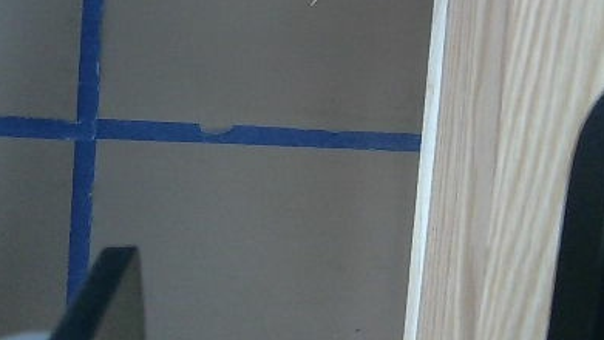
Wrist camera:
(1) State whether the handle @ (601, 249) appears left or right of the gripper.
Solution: right
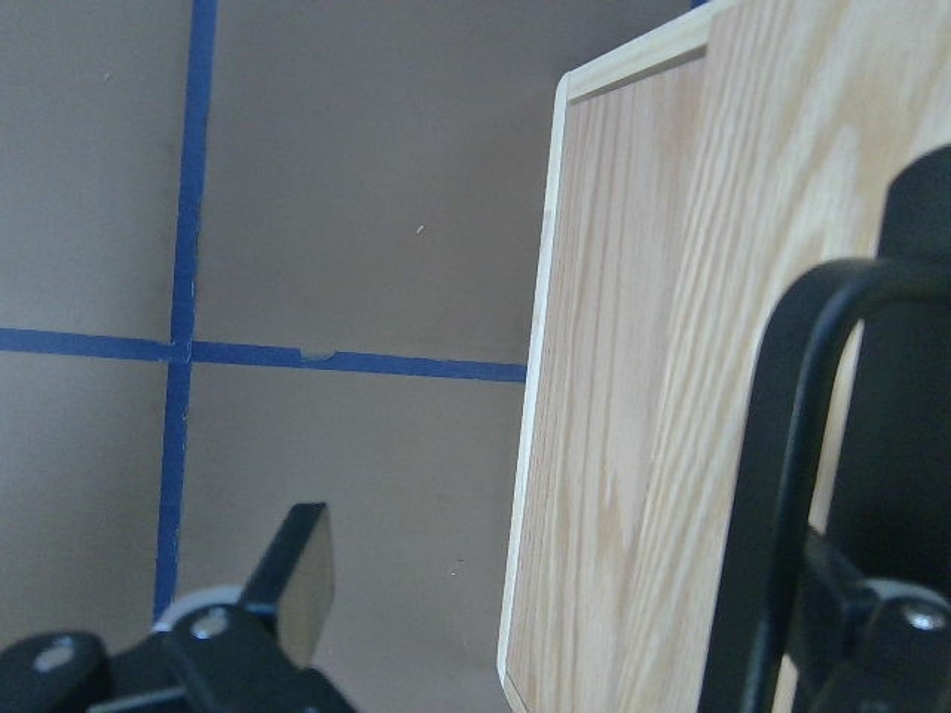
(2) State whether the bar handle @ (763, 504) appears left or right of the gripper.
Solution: right
